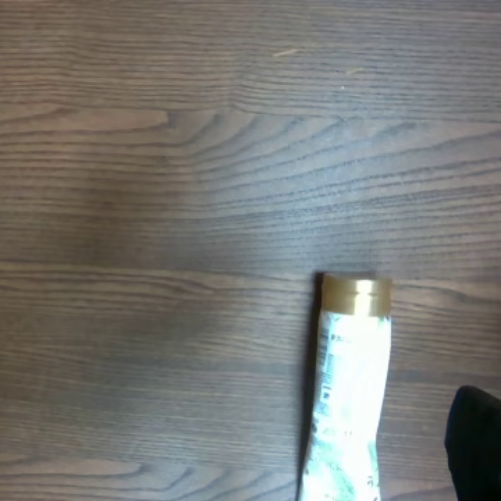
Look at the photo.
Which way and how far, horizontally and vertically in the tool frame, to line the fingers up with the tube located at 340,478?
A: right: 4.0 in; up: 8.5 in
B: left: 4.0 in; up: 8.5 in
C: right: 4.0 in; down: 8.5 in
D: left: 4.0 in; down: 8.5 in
C
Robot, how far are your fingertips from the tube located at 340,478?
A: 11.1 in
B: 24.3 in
A
